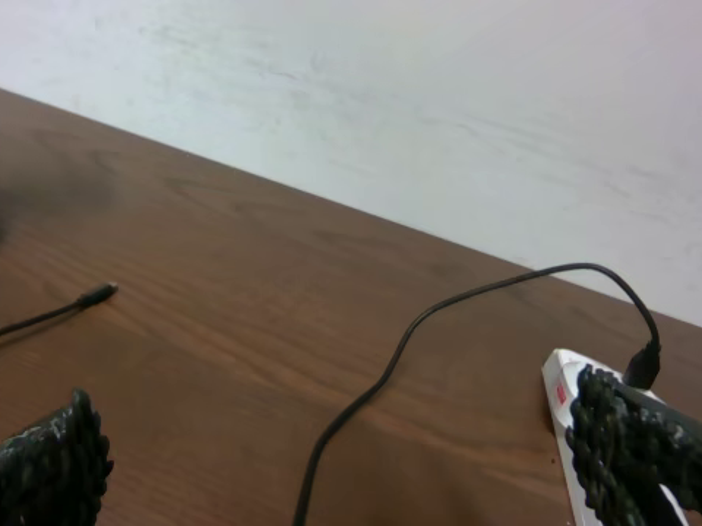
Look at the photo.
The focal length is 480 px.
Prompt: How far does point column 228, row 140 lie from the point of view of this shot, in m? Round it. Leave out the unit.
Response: 0.61

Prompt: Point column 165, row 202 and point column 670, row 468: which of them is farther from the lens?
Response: point column 165, row 202

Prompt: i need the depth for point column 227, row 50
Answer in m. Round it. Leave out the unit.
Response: 0.56

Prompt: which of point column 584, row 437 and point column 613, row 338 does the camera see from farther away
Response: point column 613, row 338

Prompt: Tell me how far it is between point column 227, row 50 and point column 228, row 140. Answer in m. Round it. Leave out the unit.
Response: 0.11

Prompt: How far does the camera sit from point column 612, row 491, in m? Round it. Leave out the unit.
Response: 0.08

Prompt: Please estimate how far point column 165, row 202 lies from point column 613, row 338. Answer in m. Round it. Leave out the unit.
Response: 0.50

